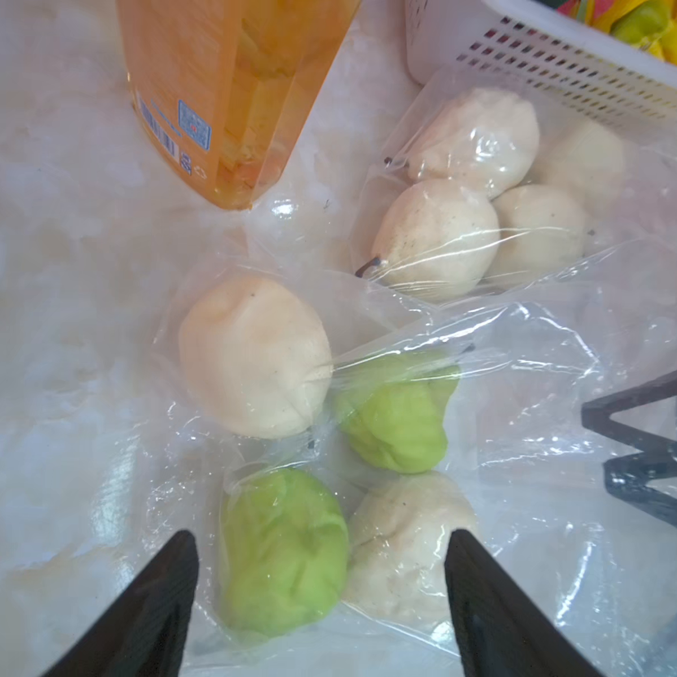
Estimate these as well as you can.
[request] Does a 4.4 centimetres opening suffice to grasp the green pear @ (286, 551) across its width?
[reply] no
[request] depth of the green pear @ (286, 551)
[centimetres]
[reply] about 17 centimetres
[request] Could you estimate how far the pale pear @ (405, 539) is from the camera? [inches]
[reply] about 8 inches
